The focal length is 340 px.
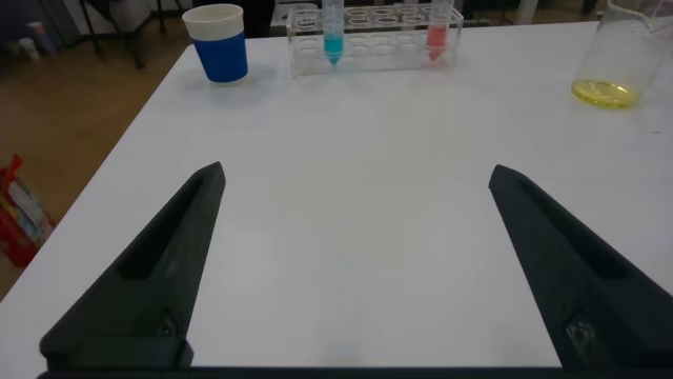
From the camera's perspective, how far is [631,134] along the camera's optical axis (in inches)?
14.66

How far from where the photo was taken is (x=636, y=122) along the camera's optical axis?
387mm

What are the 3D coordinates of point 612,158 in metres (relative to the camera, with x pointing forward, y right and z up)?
(0.344, 0.289, 0.031)

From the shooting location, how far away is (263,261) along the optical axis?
0.888 feet

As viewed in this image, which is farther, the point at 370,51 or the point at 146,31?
the point at 146,31

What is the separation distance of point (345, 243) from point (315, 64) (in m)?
0.316

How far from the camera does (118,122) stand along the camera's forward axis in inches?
70.08

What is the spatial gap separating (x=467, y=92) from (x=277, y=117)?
0.834 ft

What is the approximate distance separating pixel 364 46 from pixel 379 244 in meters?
0.332

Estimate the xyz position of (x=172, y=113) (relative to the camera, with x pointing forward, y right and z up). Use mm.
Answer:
(440, -205, 98)

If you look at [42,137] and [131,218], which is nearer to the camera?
[131,218]

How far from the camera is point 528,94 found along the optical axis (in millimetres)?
441

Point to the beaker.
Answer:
(620, 58)

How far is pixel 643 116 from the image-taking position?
0.395 metres

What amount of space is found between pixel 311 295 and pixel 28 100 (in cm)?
256.8

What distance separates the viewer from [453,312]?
23.5 cm

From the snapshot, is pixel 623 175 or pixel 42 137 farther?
pixel 42 137

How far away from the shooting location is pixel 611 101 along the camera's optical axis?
39.6 cm
